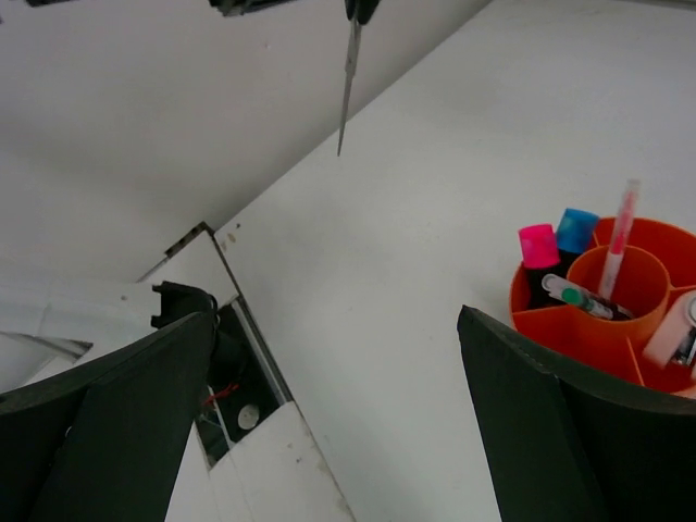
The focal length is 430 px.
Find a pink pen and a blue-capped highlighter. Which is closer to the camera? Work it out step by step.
Pink pen: pixel (620, 234), depth ≈ 29.1 cm
Blue-capped highlighter: pixel (575, 227), depth ≈ 34.0 cm
Comparison: 29.1 < 34.0
Answer: pink pen
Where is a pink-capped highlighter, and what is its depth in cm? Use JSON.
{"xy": [535, 247], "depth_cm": 34.0}
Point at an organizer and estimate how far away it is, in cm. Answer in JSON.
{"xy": [566, 338], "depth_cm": 34.0}
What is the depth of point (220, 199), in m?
0.767
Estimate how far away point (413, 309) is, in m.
0.493
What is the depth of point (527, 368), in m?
0.092
